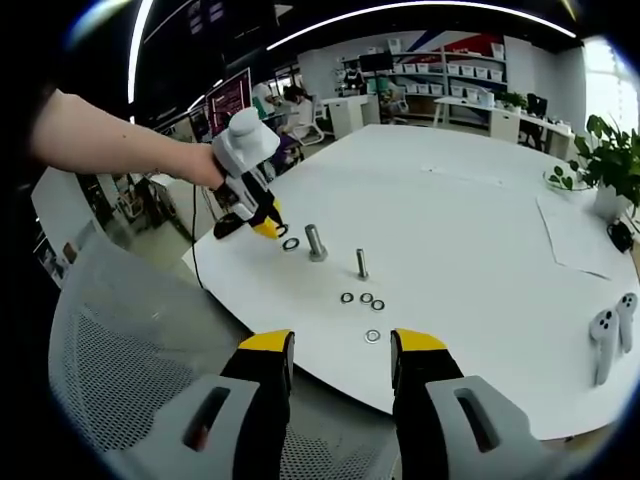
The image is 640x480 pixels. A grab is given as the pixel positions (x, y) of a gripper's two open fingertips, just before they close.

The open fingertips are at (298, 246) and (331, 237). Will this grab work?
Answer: Yes

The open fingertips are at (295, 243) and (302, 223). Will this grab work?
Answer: No

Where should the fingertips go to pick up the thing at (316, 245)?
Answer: [[303, 242], [326, 239]]

